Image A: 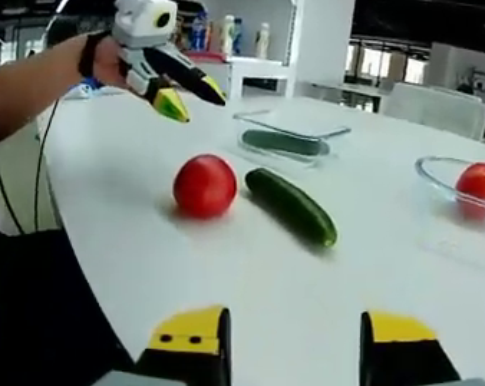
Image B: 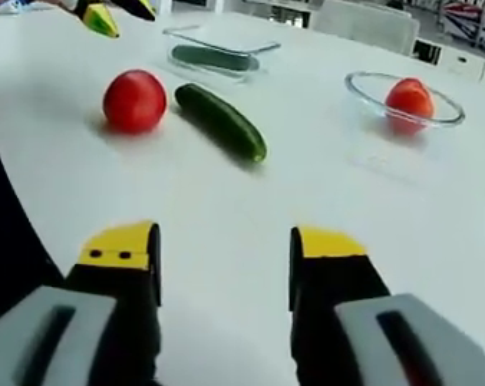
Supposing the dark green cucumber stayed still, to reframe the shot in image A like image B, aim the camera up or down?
down

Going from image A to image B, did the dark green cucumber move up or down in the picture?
up

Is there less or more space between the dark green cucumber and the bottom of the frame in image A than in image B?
less

